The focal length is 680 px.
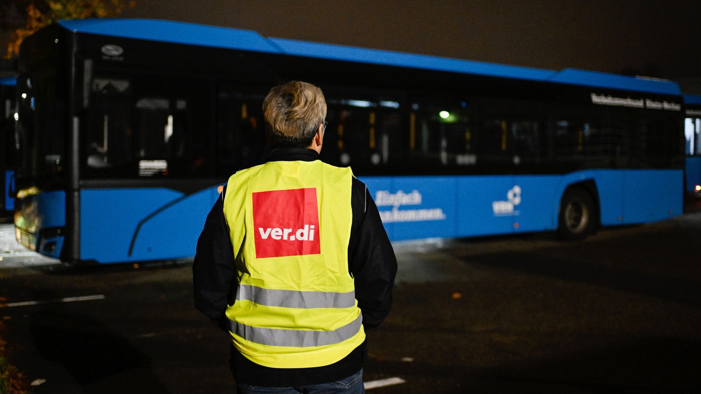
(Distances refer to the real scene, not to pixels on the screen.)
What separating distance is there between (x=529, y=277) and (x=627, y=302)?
1747mm

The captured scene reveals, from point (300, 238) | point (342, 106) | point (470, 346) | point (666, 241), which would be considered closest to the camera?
point (300, 238)

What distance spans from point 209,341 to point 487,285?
13.0 feet

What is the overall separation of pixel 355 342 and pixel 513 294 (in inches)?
238

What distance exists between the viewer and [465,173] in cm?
1143

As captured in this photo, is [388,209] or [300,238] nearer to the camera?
[300,238]

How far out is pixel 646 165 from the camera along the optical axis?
13883 mm

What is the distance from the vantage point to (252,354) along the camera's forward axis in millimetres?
2182

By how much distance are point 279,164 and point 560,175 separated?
11.2 meters

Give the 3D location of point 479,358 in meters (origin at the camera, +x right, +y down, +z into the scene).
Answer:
(1.03, 1.29, 5.42)

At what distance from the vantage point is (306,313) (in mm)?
2154

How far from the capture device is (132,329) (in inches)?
246

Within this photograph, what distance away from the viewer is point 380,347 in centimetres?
575

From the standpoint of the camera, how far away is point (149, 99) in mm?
8555

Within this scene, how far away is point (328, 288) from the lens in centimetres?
219

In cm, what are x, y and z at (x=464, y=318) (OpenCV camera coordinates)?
(114, 122, 679)

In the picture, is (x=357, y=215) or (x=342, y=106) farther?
(x=342, y=106)

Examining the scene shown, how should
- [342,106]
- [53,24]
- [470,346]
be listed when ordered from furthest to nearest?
[342,106] → [53,24] → [470,346]

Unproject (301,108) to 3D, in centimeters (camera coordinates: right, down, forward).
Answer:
(-16, -29, 223)

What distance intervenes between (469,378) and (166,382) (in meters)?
2.15

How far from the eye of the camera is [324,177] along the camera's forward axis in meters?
2.19

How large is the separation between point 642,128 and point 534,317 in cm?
865

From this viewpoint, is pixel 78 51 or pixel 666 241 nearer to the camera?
pixel 78 51
